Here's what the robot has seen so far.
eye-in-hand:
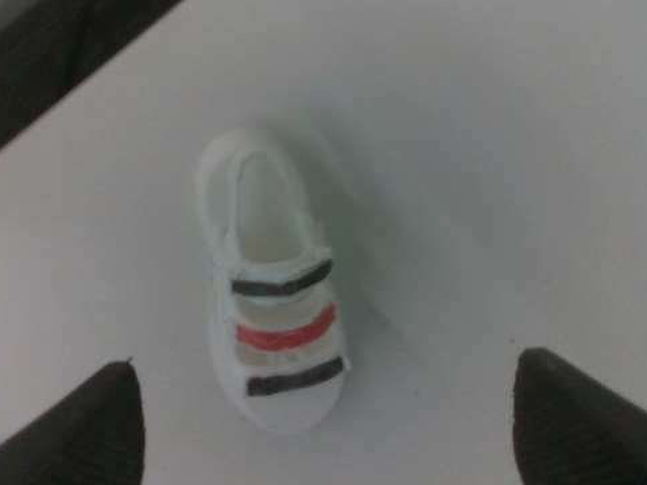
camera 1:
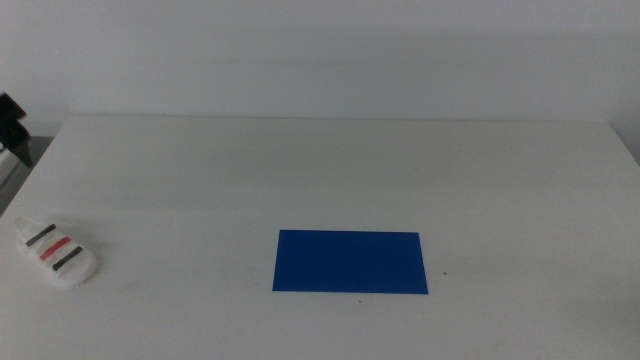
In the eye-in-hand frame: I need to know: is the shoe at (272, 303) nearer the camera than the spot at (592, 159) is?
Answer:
yes
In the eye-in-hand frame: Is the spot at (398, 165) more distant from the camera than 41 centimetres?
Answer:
no
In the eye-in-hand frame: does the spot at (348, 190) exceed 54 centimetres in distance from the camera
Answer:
no
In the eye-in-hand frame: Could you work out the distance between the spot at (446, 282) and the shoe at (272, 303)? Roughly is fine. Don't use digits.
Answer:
nine centimetres
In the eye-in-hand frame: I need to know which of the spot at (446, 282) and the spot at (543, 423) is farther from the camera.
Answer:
the spot at (446, 282)
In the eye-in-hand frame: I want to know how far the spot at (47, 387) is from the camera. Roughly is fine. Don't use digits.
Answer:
twenty-five centimetres
